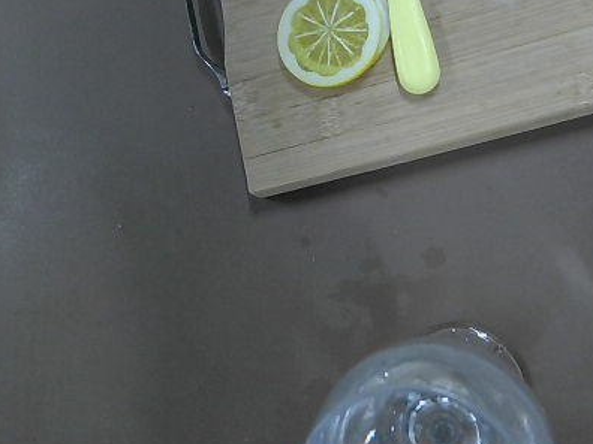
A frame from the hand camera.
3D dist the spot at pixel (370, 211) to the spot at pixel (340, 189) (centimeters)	2.1
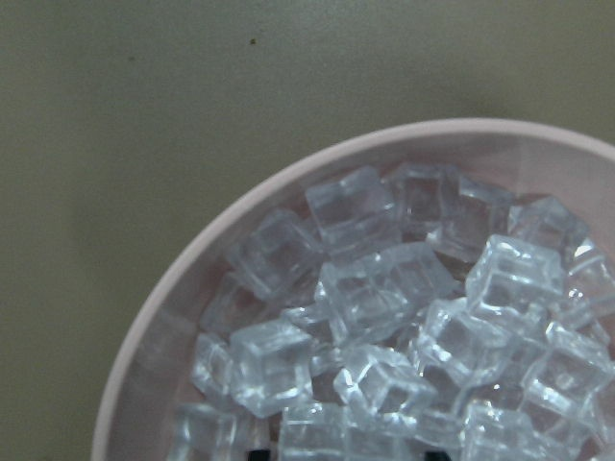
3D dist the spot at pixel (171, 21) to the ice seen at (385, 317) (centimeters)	15.9
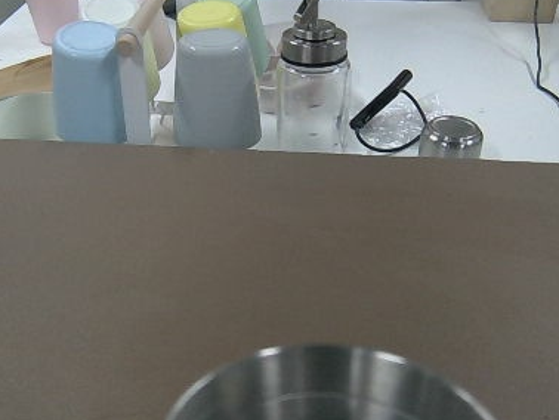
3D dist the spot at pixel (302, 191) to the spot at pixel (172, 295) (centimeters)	13.0
